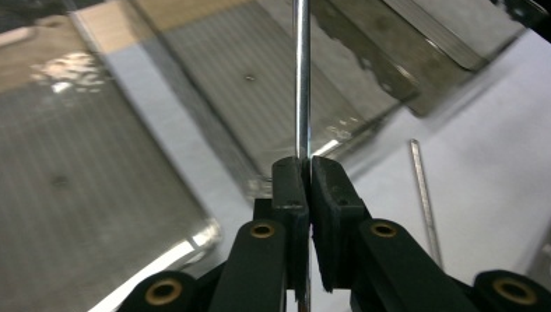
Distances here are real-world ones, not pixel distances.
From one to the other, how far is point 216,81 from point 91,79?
0.12 m

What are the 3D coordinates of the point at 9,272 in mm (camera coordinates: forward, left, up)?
(216, 190, -83)

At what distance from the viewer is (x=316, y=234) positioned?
0.09 metres

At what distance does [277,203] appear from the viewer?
0.08 m

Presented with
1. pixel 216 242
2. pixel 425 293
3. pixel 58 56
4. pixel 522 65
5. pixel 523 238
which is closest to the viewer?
pixel 425 293

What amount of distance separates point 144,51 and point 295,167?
29.0 centimetres

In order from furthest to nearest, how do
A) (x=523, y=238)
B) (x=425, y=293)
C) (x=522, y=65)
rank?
(x=522, y=65) > (x=523, y=238) > (x=425, y=293)

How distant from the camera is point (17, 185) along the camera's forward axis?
9.62 inches

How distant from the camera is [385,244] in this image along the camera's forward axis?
2.55 inches

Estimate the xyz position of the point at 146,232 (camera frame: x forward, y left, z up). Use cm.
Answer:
(23.9, 10.2, -6.1)

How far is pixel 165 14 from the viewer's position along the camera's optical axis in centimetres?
34.2

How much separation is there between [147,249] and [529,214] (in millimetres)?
353

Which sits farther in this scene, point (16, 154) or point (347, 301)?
point (16, 154)

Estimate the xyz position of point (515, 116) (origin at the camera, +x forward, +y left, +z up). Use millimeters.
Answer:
(346, -278, 45)

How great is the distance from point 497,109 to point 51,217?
0.46m

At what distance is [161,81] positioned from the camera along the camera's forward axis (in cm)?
30.7

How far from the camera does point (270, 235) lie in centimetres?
6.8

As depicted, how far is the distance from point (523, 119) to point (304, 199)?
388 millimetres

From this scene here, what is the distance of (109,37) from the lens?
12.80 inches

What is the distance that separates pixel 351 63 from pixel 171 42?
0.633 feet

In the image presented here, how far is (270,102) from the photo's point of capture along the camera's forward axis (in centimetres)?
31.0

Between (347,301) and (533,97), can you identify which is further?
(533,97)
